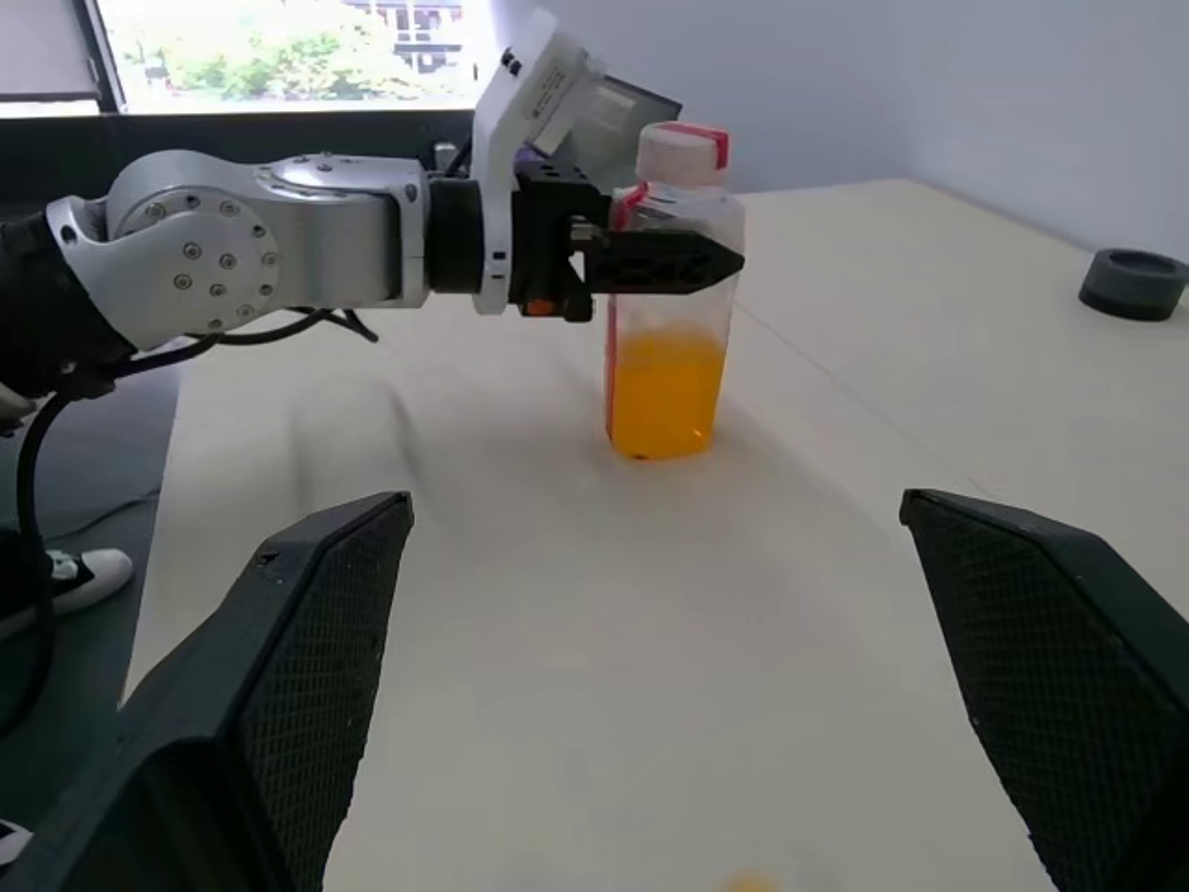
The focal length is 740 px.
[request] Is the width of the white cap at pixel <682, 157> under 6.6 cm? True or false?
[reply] True
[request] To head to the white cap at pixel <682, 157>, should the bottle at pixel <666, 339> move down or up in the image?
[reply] Up
